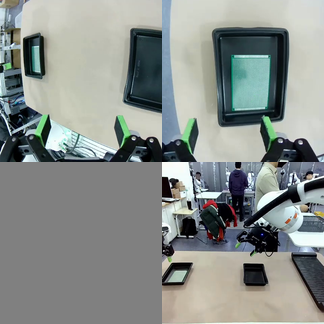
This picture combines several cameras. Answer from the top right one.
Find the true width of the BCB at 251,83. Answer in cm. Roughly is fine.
8
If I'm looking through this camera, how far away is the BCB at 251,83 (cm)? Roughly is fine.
27
